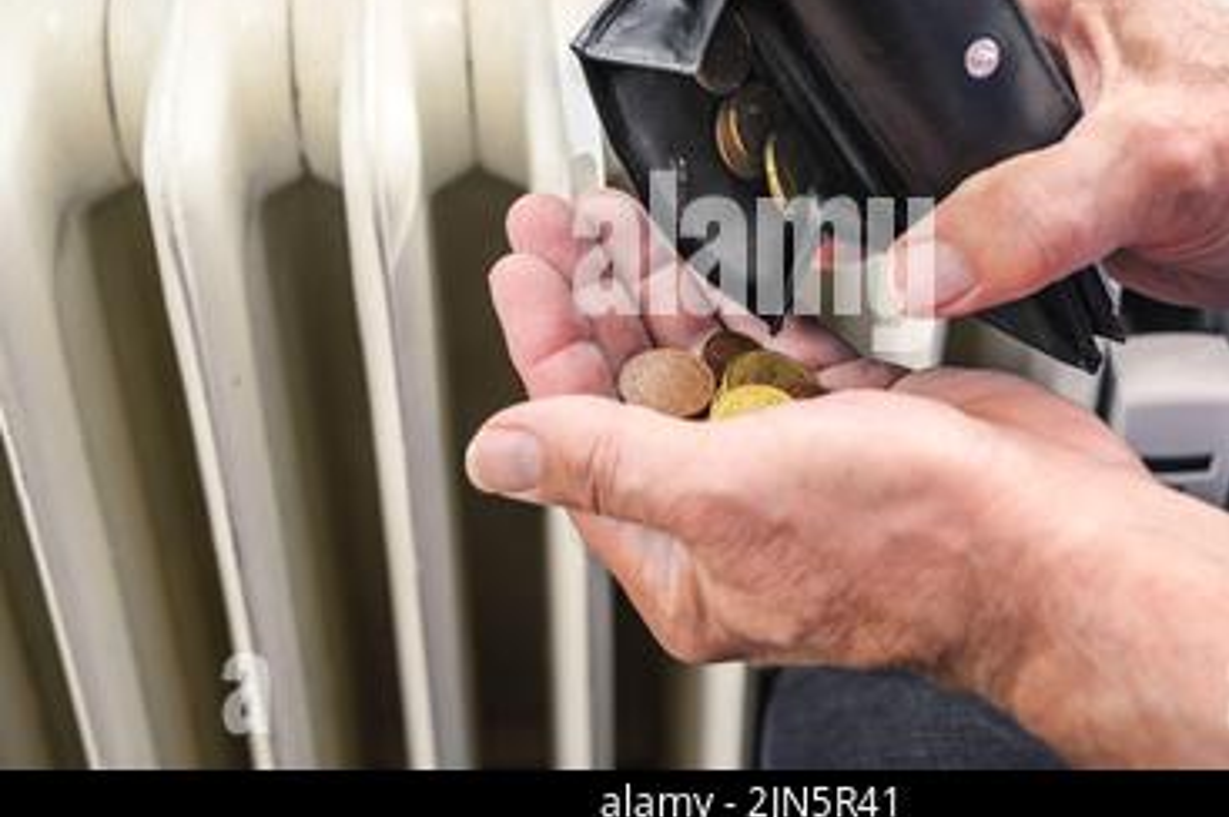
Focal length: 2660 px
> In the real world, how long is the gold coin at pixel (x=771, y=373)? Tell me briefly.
0.020 meters end to end.
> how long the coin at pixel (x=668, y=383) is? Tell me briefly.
Somewhere around 0.021 meters.
